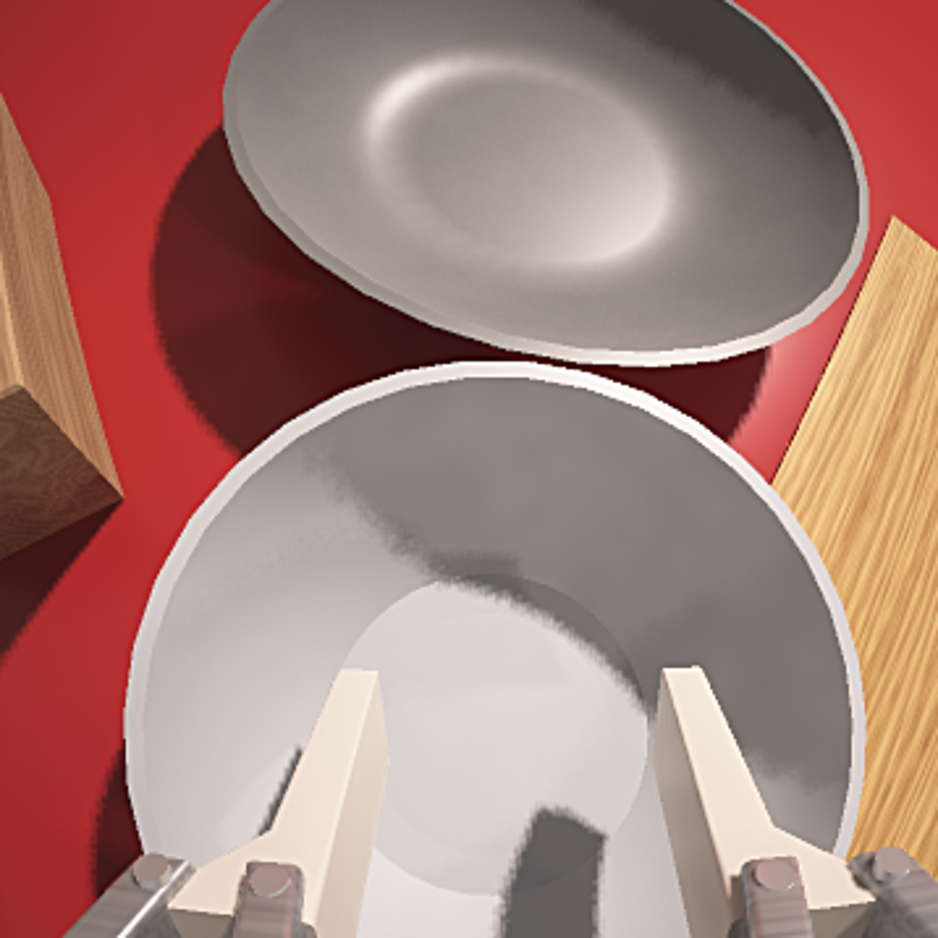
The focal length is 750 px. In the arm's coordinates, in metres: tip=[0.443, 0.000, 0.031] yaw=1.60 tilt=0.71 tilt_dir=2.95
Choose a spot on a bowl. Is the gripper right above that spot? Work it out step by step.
Bowl: pixel (499, 703)
Going straight down, the gripper lands at: (501, 722)
Gap right in the image ~ -0.001 m
Gap up in the image ~ 0.003 m
Image right, in the arm's axes = (cos(yaw), sin(yaw)) = (cos(1.60), sin(1.60)) = (-0.029, 1.000)
Image up, in the arm's axes = (-sin(yaw), cos(yaw)) = (-1.000, -0.029)
Move = gap right * image right + gap up * image up = -0.001 * (-0.029, 1.000) + 0.003 * (-1.000, -0.029) = (-0.003, -0.001) m
Target = tip + move = (0.443, 0.000) + (-0.003, -0.001) = (0.440, -0.001) m
Distance to move = sqrt((-0.003)**2 + (-0.001)**2) = 0.003 m
Lined up (within 0.02 m)? 0.003 < 0.02, so yes
